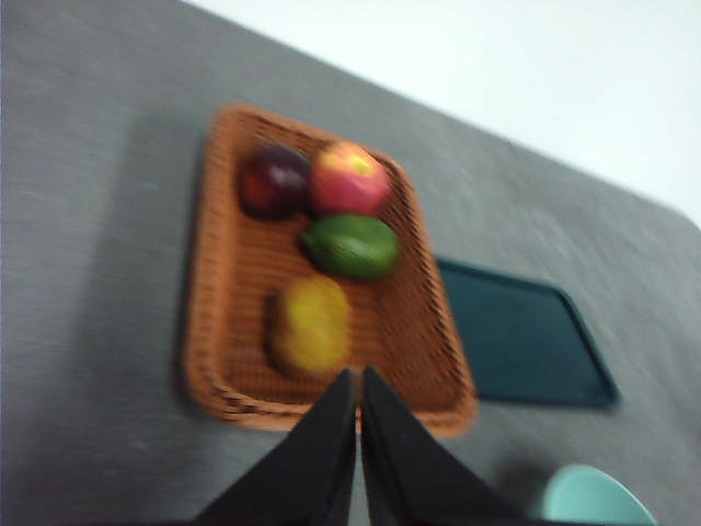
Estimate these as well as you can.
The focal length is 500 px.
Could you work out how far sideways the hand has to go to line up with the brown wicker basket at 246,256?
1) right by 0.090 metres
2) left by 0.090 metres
2
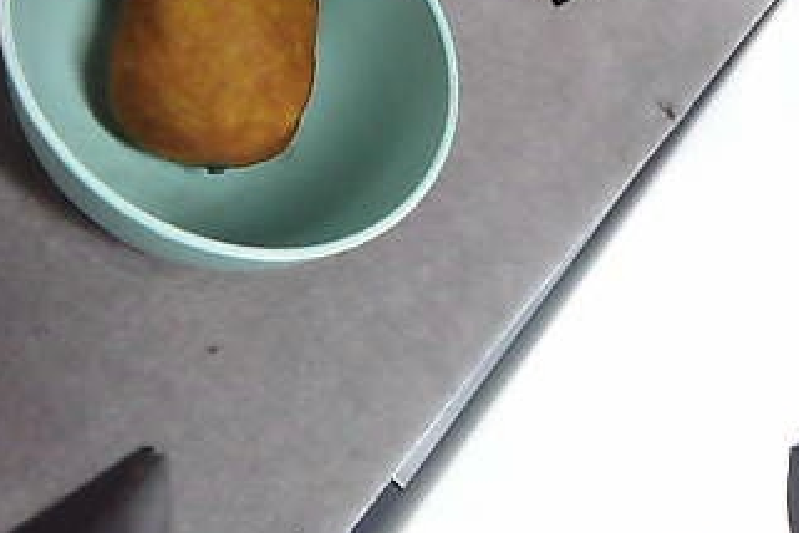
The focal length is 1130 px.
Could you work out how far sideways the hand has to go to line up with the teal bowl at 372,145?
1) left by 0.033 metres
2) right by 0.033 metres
1
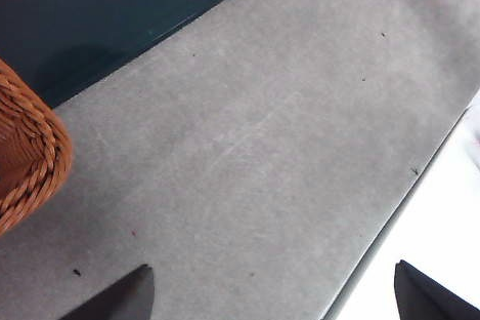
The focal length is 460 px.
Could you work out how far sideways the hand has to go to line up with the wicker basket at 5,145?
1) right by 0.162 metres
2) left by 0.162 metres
2
